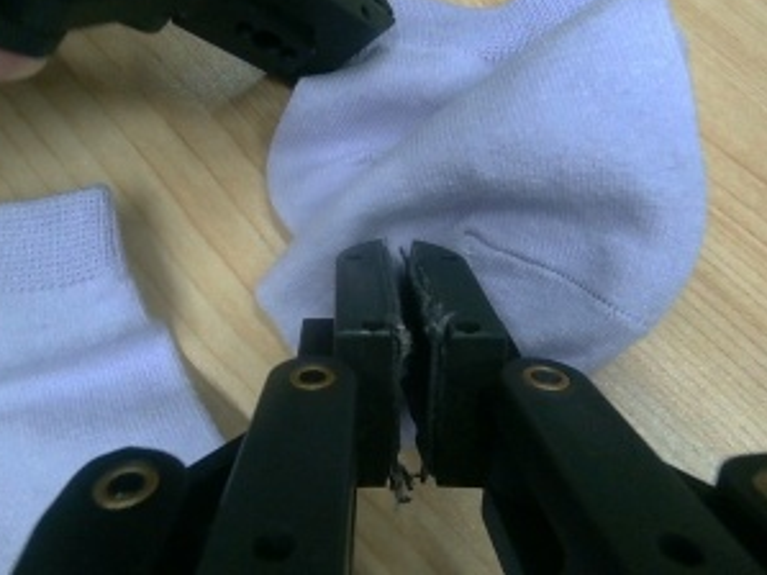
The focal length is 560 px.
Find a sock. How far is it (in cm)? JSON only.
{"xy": [493, 142], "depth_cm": 8.2}
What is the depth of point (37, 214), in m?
0.10
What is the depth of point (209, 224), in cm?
11.9
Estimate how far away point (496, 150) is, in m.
0.08
